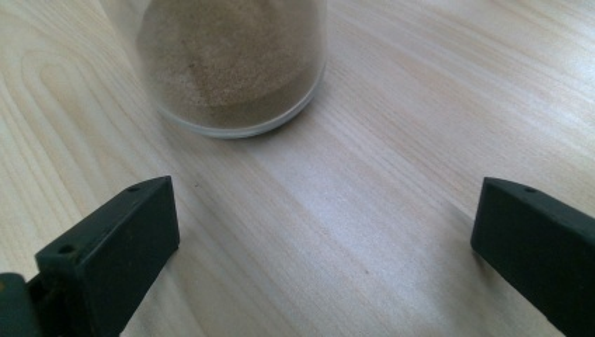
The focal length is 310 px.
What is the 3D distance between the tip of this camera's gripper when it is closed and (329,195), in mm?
32

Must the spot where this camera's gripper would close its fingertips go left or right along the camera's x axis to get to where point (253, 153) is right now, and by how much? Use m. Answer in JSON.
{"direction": "left", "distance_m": 0.031}

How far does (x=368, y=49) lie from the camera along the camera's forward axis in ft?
0.61

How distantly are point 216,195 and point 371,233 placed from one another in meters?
0.07

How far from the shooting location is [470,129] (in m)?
0.16

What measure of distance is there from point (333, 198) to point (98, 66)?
160 mm

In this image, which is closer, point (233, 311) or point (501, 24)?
point (233, 311)

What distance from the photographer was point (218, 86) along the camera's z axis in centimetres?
12.7

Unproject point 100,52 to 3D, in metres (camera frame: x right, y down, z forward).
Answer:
(-0.122, -0.071, 0.187)

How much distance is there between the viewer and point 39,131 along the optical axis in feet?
0.52

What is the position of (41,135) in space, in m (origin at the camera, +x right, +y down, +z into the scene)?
(-0.134, -0.017, 0.158)

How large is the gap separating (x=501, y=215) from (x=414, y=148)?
0.07 m

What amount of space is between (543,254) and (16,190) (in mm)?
208

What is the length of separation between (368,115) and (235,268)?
102 millimetres

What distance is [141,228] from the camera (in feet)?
0.26

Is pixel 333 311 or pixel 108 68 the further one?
pixel 108 68

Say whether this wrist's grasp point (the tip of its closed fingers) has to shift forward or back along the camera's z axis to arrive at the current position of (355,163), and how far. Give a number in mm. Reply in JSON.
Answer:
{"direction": "forward", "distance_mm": 39}

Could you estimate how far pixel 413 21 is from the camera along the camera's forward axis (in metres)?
0.20

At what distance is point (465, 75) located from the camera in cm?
17.8

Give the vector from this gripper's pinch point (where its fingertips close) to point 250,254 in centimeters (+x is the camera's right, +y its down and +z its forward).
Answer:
(-2.9, 3.1, 1.8)

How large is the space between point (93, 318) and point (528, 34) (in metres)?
0.26

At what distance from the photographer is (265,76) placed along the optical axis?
13.0 cm

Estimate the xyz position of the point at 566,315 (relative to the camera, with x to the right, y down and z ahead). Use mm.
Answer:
(64, 35, 72)

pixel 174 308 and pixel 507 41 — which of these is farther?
pixel 507 41

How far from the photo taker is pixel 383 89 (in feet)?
0.57
